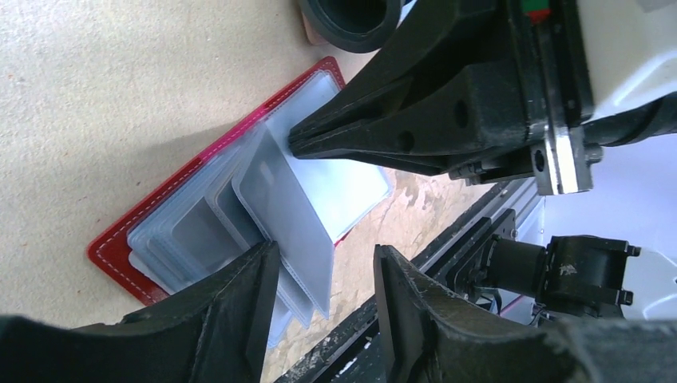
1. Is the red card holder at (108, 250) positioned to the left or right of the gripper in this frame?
Left
